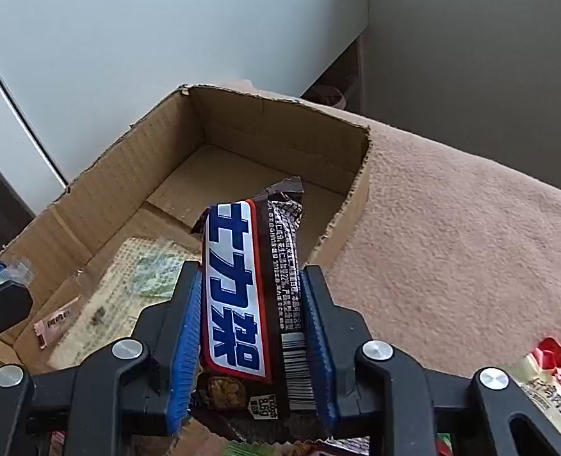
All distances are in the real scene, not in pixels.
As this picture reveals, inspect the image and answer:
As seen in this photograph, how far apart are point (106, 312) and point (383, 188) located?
0.671 ft

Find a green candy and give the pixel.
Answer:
(248, 453)

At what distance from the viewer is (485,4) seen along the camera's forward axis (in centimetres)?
50.9

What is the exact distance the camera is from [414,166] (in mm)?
289

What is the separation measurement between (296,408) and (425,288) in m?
0.162

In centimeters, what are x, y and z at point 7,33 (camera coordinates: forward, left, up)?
(19.9, 18.8, 12.9)

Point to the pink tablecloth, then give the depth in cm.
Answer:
(501,244), 24.0 cm

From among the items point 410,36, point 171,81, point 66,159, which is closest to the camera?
point 66,159

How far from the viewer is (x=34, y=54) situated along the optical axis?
0.225m

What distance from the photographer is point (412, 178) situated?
28.3 centimetres

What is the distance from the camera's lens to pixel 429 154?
293mm

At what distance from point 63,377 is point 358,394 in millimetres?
61

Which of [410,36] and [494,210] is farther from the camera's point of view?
[410,36]

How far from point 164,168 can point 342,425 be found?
10.74 inches

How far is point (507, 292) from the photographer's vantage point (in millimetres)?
221

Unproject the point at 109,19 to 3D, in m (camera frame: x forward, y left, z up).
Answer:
(0.265, 0.137, 0.167)

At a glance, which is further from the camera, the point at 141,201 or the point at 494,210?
the point at 141,201

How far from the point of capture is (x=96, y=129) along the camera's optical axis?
0.303 metres

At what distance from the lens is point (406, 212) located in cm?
26.8
